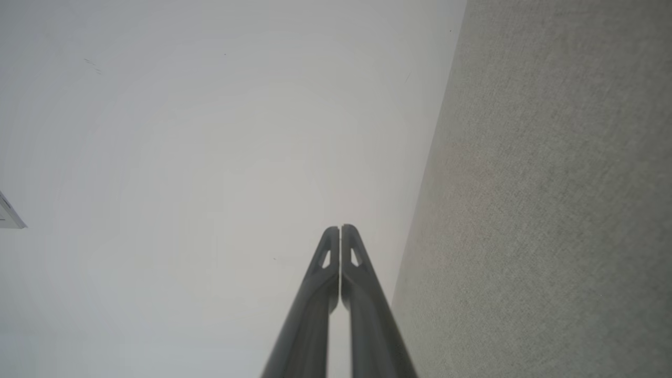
A string stretched from the surface at column 471, row 281 to the surface at column 602, row 273 would measure 5 inches.
In terms of distance to the camera, between the surface at column 490, row 343 and the surface at column 577, row 187 the larger belongs to the surface at column 490, row 343.
The depth of the surface at column 496, row 321 is 8 inches.
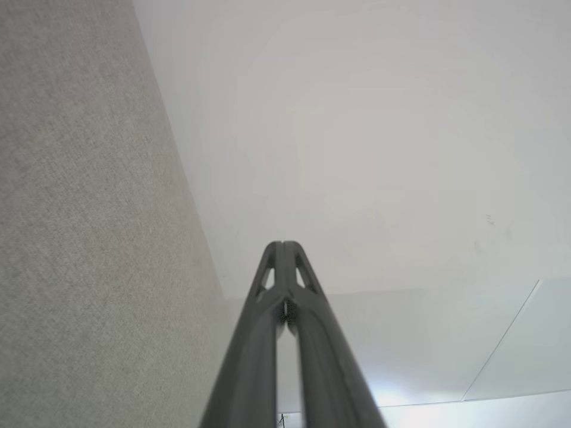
A string stretched from the surface at column 94, row 399 to the surface at column 84, row 191 would measure 6 inches.
In terms of distance to the camera, between the surface at column 94, row 399 and the surface at column 28, row 255 the larger belongs to the surface at column 94, row 399.
The depth of the surface at column 90, row 101 is 9 inches.
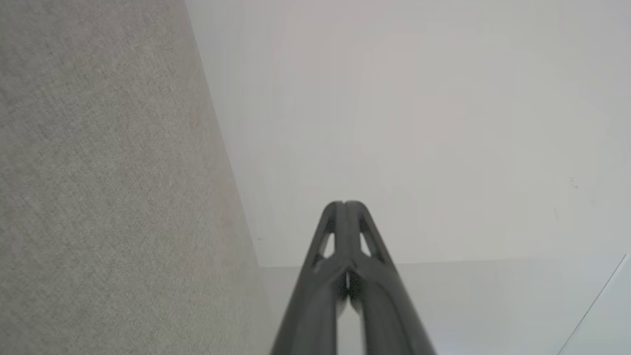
A string stretched from the surface at column 21, row 138 to the surface at column 25, row 237 would measure 2 inches.
In terms of distance to the camera, between the surface at column 107, row 156 and the surface at column 196, row 218 the larger belongs to the surface at column 196, row 218.
The depth of the surface at column 223, row 15 is 21 inches.
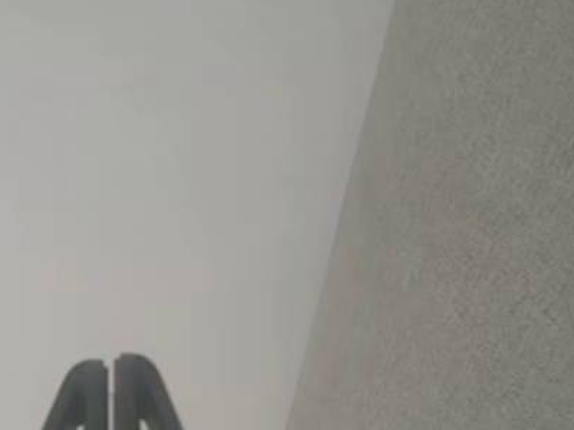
A string stretched from the surface at column 467, row 139 to the surface at column 507, row 423 would measure 4 inches.
The depth of the surface at column 507, row 423 is 10 inches.
